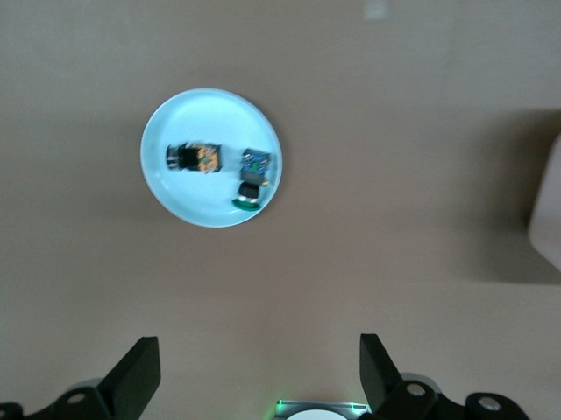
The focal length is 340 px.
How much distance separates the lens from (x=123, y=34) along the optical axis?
0.407 metres

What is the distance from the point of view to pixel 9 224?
20.04 inches

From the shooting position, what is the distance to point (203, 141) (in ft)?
1.475

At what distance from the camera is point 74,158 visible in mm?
468

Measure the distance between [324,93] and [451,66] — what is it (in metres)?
0.155

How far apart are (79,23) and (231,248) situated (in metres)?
0.344

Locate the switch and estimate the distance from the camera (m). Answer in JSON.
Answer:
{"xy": [195, 158], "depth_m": 0.432}

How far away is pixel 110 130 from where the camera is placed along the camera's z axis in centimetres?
45.2

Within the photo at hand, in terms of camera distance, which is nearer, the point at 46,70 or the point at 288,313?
the point at 46,70

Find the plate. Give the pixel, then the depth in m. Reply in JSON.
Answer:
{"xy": [202, 199], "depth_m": 0.480}

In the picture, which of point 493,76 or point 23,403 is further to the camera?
point 23,403

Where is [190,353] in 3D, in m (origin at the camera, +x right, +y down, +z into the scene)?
(-0.162, 0.244, 0.592)

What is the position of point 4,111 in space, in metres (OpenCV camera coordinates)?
(-0.368, -0.136, 0.446)

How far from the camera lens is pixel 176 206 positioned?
47.9 cm

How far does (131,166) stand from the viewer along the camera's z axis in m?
0.470

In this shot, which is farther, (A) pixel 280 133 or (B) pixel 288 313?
(B) pixel 288 313

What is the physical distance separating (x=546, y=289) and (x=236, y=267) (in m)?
0.478

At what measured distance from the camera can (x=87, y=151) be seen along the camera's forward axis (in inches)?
18.24

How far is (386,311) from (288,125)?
0.330 m
